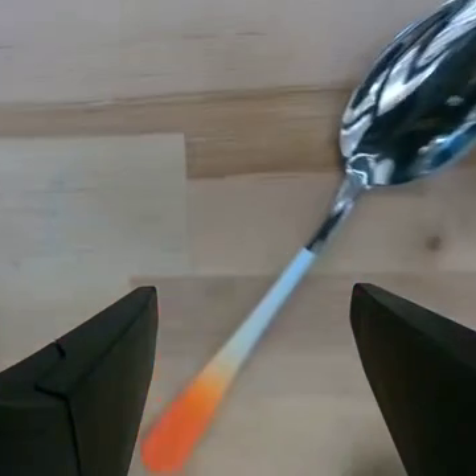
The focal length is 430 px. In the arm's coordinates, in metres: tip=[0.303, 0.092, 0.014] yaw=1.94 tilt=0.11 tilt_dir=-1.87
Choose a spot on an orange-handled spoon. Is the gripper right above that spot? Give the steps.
Orange-handled spoon: pixel (384, 148)
Going straight down, the gripper lands at: (264, 271)
Gap right in the picture ≈ 0.030 m
Gap up in the picture ≈ 0.039 m
Picture right, in the arm's axes = (cos(yaw), sin(yaw)) = (cos(1.94), sin(1.94)) = (-0.361, 0.933)
Picture up, in the arm's axes = (-sin(yaw), cos(yaw)) = (-0.933, -0.361)
Move = gap right × picture right + gap up × picture up = 0.030 × (-0.361, 0.933) + 0.039 × (-0.933, -0.361) = (-0.047, 0.014) m
Target = tip + move = (0.303, 0.092) + (-0.047, 0.014) = (0.256, 0.106) m
Length of the move = √((-0.047)² + 0.014²) = 0.049 m
Lined up (within 0.02 m)? 0.049 ≥ 0.02, so no
